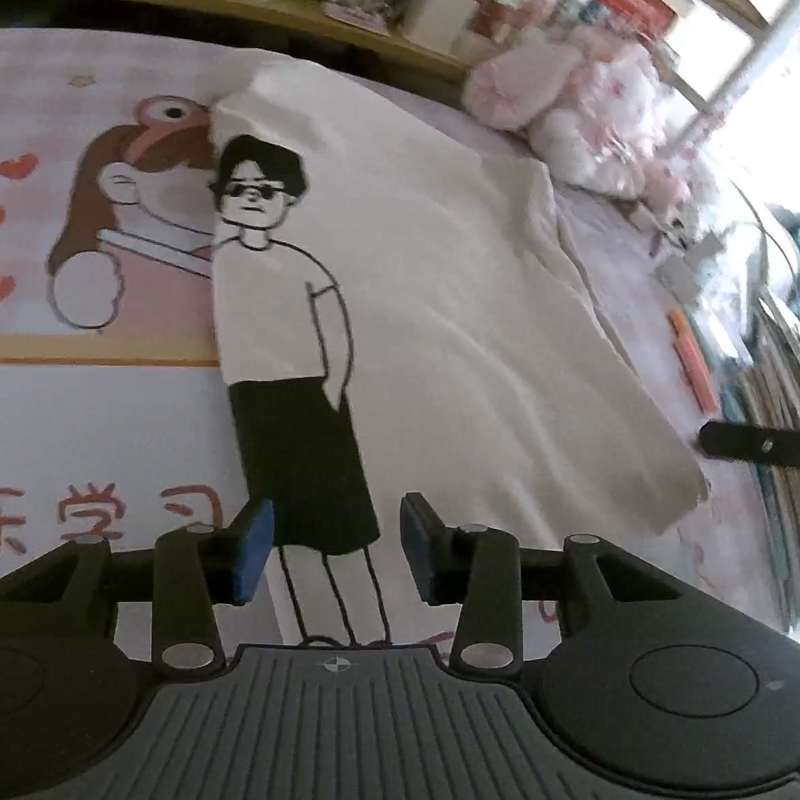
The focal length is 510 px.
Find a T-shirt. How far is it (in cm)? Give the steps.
Location: (267, 289)
Edge pixels: (215, 311), (315, 311)
Apparent size = 315 − 215 = 100 px
Actual size ≈ 4.4 cm
Distance from the camera = focal length × actual size ÷ apparent size = 510 × 4.4 ÷ 100 = 22.4 cm
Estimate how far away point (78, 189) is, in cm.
23.0
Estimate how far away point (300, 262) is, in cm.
23.6
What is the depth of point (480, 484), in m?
0.210
